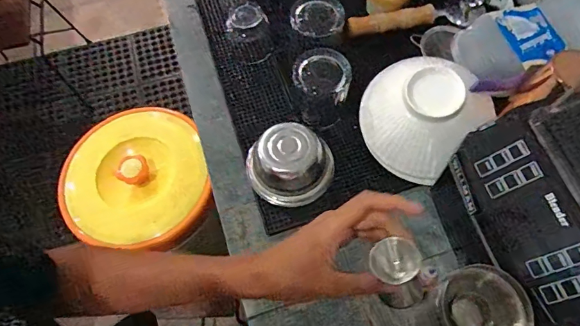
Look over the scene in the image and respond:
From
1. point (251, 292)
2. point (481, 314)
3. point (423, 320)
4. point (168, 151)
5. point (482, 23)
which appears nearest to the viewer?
point (251, 292)

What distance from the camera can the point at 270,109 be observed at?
0.648m

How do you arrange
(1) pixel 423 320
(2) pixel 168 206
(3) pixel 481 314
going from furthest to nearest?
(2) pixel 168 206 > (1) pixel 423 320 > (3) pixel 481 314

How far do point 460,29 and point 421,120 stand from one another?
0.738 feet

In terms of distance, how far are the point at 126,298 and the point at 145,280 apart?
0.033m

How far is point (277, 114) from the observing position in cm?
64.4

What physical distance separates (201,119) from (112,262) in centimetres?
31.2

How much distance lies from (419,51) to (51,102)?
1.795 meters

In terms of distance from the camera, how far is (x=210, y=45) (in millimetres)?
730

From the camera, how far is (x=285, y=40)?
64.0cm

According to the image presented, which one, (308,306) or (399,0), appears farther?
(399,0)

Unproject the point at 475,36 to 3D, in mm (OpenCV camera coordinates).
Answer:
(290, -198, 652)

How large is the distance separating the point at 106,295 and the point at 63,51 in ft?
6.200

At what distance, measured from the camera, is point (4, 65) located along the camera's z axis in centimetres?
189.4

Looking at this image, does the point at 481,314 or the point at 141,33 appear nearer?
the point at 481,314

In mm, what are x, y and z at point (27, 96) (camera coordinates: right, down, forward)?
(-1195, -302, 1892)

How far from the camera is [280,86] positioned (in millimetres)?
642

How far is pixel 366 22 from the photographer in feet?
2.278

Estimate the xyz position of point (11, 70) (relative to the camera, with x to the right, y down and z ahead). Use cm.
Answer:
(-127.4, -42.5, 190.6)

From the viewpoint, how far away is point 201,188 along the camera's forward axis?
76.7cm

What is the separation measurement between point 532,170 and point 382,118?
223 mm

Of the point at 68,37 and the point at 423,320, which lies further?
the point at 68,37

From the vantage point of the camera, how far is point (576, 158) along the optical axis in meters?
0.403
